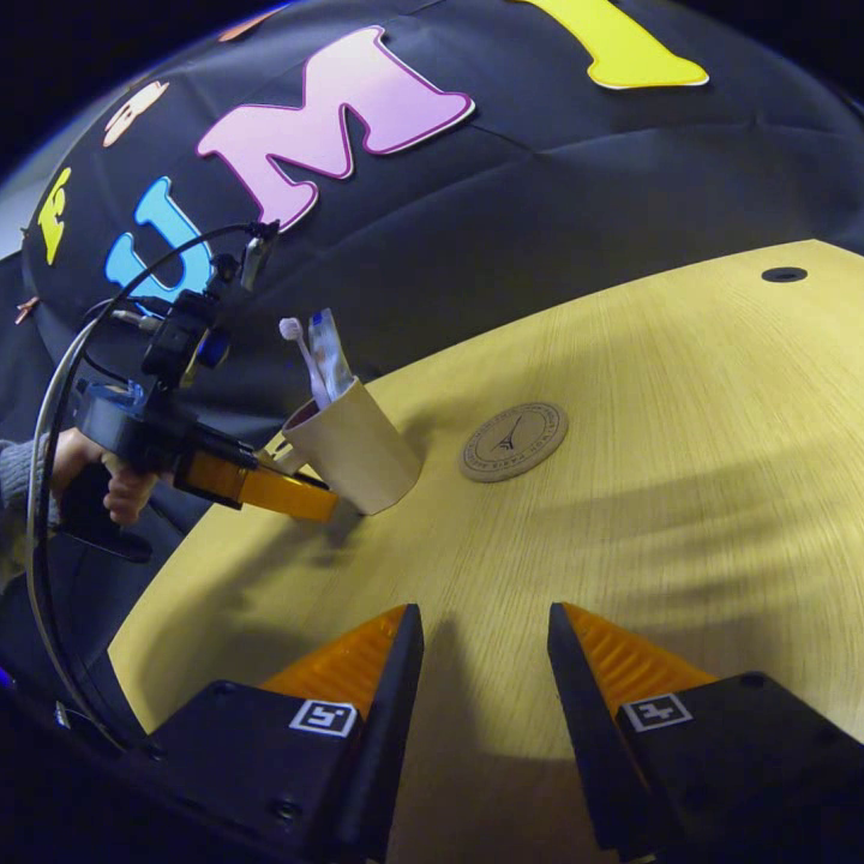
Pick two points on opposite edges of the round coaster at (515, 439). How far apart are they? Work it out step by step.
Physical span ≈ 9.5 cm
Edge pixels: (462, 472), (563, 412)
Span in pixels = √((563 - 462)² + (472 - 412)²) = 117 px
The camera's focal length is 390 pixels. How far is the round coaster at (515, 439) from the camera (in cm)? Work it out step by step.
Distance from the camera = focal length × physical span / span in pixels = 390 × 9.5 / 117 = 31.7 cm
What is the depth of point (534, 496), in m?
0.239
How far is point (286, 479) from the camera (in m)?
0.263
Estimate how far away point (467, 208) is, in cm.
40.9
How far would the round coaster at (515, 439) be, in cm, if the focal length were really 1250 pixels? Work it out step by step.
Distance from the camera = focal length × physical span / span in pixels = 1250 × 9.5 / 117 = 101.5 cm
